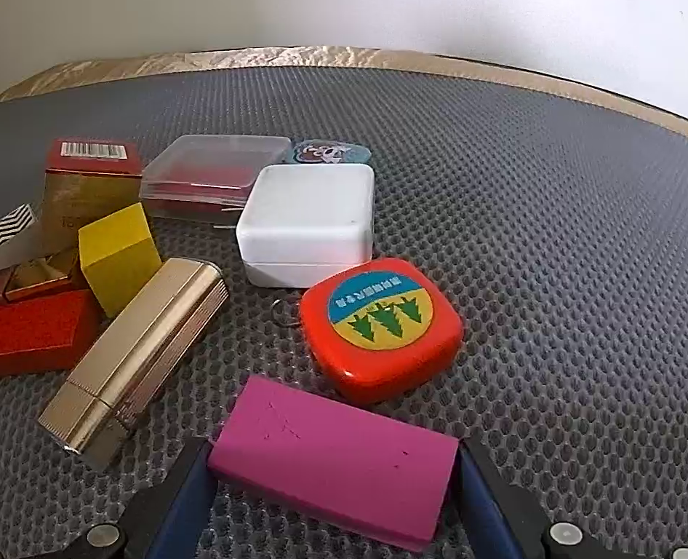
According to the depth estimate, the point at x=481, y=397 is 141mm from the camera.
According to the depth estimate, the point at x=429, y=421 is 135mm from the camera.
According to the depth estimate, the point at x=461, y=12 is 370mm from the camera.
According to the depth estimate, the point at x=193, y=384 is 147mm from the camera.
